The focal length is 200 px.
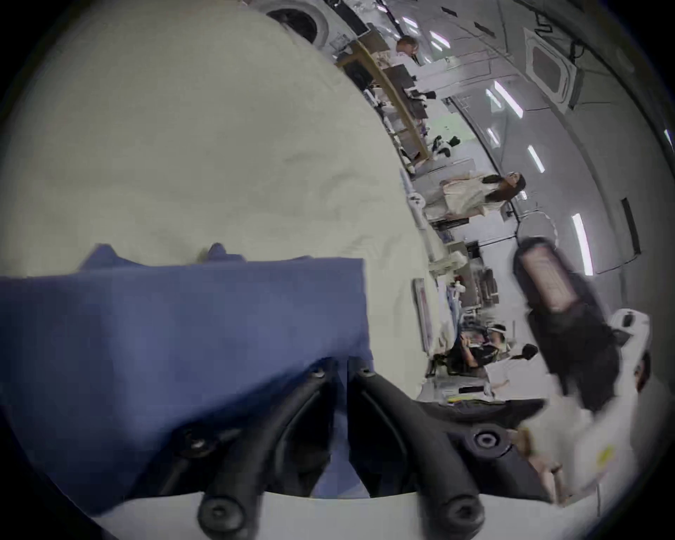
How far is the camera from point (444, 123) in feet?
11.70

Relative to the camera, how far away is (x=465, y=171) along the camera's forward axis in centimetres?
363.4

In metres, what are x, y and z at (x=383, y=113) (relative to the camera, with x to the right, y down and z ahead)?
(0.878, -3.053, 3.042)

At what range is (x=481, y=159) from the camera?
4.07 metres

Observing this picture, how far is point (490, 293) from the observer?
3.93 m

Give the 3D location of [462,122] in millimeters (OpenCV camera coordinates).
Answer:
(3037, -3621, 3358)

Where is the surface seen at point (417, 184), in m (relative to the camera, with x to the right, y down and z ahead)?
(1.946, -2.109, 4.334)

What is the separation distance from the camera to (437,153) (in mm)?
3214

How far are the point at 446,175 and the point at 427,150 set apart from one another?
9.515 feet

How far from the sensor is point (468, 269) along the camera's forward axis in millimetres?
3074

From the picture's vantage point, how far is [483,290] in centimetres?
401.1

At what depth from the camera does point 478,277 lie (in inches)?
162.10

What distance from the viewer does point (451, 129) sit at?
3.47m

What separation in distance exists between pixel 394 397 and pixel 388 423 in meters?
0.01
